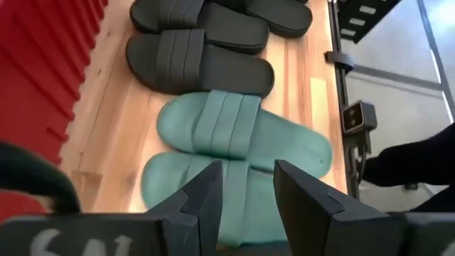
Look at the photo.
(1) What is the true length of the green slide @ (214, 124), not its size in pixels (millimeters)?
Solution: Approximately 262 mm.
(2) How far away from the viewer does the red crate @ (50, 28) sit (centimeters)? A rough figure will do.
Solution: 24 cm.
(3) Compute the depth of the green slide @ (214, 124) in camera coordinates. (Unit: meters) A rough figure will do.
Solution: Roughly 0.30 m.
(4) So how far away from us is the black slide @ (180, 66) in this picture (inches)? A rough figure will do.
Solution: Somewhere near 13 in.
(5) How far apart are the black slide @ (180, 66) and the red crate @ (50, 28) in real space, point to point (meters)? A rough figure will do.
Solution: Just about 0.15 m.
